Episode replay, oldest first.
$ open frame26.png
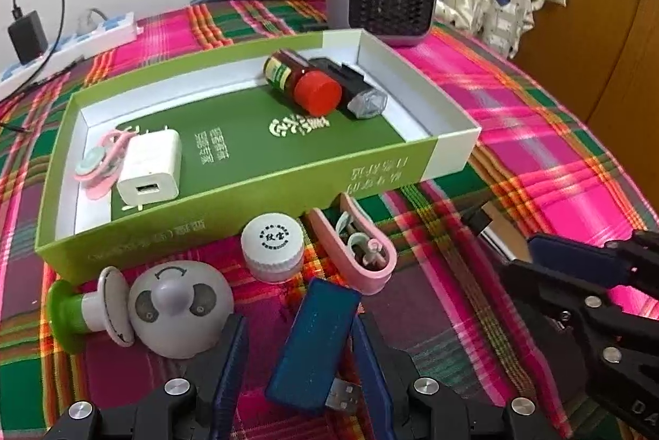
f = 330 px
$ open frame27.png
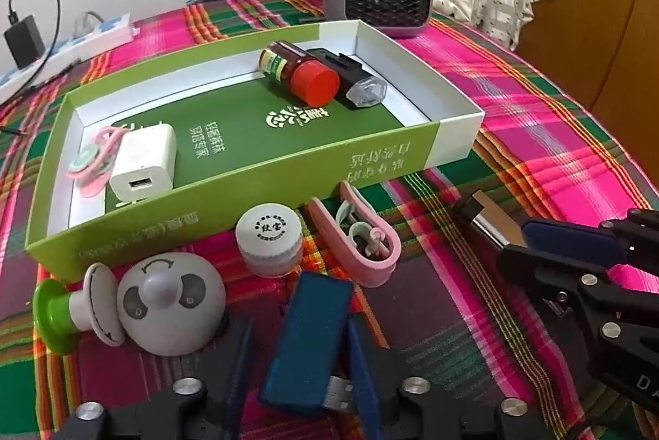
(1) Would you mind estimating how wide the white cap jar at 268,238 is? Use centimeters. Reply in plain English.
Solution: Roughly 2.6 cm.
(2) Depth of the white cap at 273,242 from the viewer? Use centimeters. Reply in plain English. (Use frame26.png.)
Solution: 13.7 cm, roughly.
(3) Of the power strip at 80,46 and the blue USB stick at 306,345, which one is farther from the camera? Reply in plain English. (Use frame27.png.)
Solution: The power strip is further away.
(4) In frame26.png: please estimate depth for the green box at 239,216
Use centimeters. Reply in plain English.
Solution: 14.8 cm from the camera.
